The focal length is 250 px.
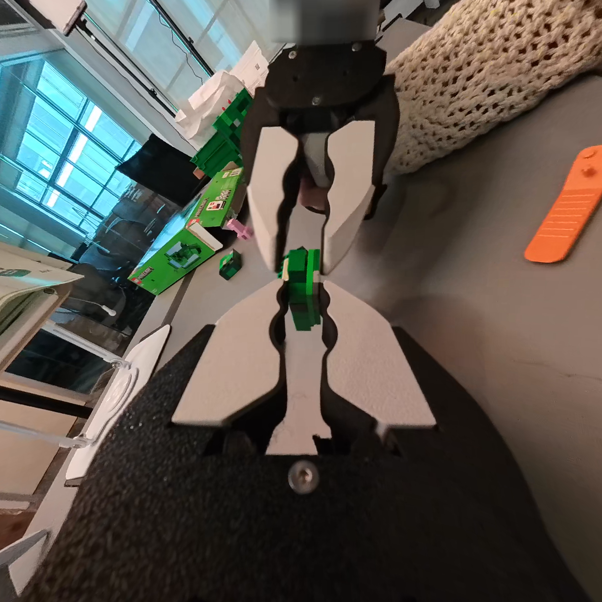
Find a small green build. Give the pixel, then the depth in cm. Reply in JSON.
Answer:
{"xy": [230, 267], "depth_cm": 38.8}

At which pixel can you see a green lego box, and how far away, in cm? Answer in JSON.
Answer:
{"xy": [182, 257], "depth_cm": 53.5}

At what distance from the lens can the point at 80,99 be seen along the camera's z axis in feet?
11.841

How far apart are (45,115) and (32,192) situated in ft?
5.127

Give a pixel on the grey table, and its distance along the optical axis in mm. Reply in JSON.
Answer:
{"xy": [488, 325], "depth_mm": 132}

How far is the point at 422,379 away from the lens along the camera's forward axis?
74mm

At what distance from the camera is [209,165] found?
719mm

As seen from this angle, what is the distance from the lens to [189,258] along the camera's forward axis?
53.5 centimetres

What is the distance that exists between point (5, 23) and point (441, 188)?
469.8cm

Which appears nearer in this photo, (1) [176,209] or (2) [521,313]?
(2) [521,313]

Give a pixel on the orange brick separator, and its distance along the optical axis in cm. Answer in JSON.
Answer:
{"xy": [567, 208], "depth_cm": 13.2}

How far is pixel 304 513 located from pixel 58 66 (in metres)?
5.156

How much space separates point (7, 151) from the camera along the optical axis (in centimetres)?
393.7

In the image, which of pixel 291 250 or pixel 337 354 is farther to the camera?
pixel 291 250

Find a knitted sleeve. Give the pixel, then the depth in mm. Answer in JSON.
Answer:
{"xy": [488, 81], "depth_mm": 181}

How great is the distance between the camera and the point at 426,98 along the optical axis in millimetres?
201

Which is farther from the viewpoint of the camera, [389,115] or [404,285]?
[404,285]

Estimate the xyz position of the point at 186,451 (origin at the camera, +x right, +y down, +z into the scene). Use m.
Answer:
(-0.026, 0.034, 0.057)

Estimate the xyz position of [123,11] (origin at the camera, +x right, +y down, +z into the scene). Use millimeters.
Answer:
(-2114, -3443, 3000)

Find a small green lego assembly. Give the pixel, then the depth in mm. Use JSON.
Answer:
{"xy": [301, 277], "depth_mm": 137}

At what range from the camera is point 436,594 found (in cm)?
3.7

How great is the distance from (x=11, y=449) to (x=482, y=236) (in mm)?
4043

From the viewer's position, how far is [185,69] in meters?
3.395
